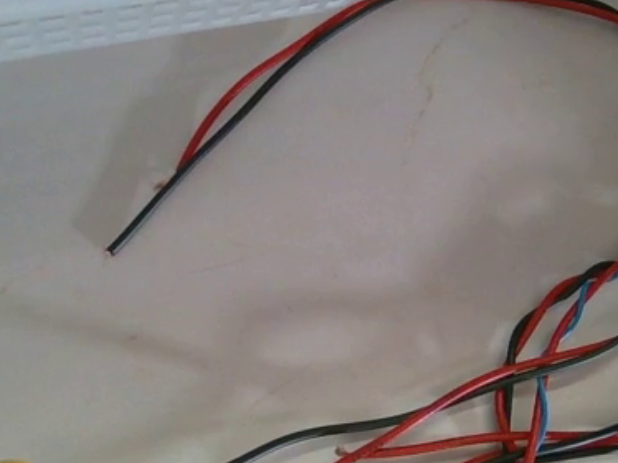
Q1. What's the distance to point <319, 384> from the camera position in cm?
A1. 22.2 centimetres.

Q2. which is deeper point <508, 152> or point <247, 331>
A2. Point <508, 152>.

Q3. Taking depth into account, what's the distance between point <60, 38> and point <319, 384> in cm?
A3. 13.9 centimetres.

